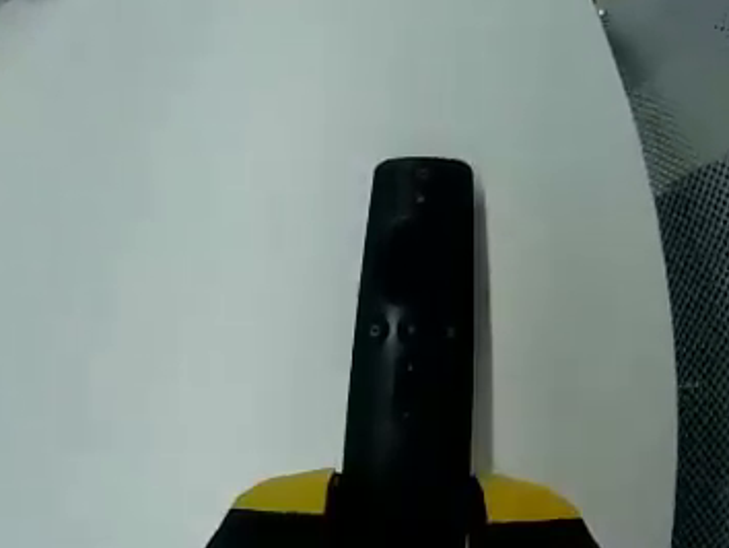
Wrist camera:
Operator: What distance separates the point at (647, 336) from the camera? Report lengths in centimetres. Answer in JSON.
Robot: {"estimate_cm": 14.3}
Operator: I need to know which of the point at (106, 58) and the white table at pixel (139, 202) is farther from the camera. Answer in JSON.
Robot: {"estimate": "point at (106, 58)"}
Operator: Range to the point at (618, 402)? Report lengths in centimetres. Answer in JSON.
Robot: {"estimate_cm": 13.9}
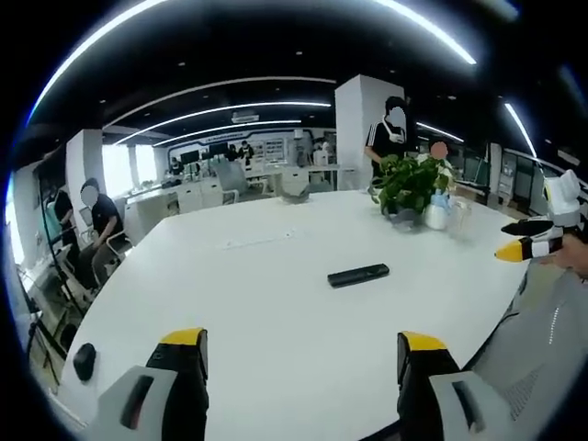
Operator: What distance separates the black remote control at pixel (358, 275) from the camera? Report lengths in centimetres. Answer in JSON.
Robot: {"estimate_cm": 41.6}
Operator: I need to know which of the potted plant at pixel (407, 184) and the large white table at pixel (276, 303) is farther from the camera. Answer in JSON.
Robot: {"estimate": "potted plant"}
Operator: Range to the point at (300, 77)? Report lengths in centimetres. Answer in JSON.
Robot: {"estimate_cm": 292.7}
